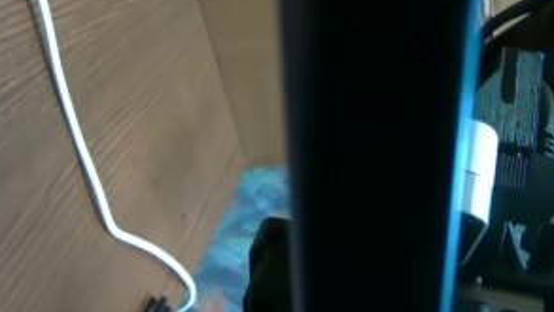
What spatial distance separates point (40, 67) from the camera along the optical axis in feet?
1.959

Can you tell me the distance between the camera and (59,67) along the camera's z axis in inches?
24.17

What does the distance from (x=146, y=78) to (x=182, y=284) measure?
0.268m

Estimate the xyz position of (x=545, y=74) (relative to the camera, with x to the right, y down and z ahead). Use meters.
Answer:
(0.097, -0.029, 0.212)

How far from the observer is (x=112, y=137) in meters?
0.700

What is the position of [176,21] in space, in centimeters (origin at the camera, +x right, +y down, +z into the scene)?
(-14.0, -19.1, 88.6)

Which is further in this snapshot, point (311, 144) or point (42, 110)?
point (42, 110)

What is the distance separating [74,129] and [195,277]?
31.9 cm

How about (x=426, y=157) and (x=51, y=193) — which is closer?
(x=426, y=157)

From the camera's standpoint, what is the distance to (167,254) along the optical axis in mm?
790

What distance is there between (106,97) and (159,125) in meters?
0.121

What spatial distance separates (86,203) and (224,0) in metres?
0.451

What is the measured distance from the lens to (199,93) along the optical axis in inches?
36.95

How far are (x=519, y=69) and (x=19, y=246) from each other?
0.466 m

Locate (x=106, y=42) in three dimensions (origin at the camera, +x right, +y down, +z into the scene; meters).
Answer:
(-0.188, -0.127, 0.707)

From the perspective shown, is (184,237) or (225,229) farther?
(225,229)

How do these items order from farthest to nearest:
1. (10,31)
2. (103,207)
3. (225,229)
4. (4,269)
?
(225,229) > (103,207) > (10,31) > (4,269)

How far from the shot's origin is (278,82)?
1.021 meters

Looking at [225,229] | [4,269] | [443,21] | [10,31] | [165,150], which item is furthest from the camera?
[225,229]

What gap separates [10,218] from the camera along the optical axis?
542 mm

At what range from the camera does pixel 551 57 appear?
212 millimetres

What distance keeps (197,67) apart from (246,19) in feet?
0.379

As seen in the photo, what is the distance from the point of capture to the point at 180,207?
2.748 ft
